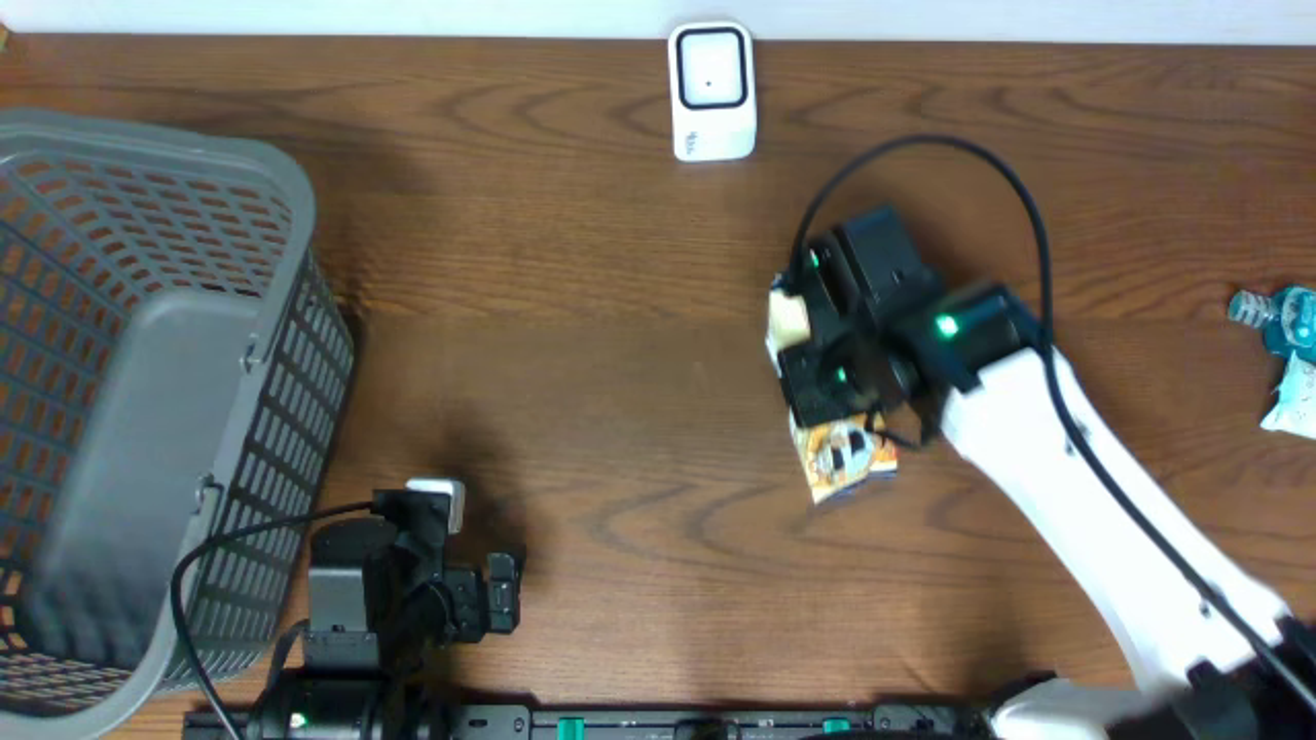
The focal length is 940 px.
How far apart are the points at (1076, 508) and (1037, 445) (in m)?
0.04
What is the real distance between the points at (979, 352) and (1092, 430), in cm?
6.9
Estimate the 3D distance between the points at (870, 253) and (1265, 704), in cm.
31.1
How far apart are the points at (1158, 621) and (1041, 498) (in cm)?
8.0
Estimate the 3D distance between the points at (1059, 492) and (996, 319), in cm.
10.4
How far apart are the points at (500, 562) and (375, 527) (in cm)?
12.8
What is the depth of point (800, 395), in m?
0.69
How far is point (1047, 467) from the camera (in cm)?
47.1
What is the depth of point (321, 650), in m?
0.62
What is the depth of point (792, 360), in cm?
69.1
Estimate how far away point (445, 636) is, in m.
0.75
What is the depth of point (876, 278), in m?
0.58
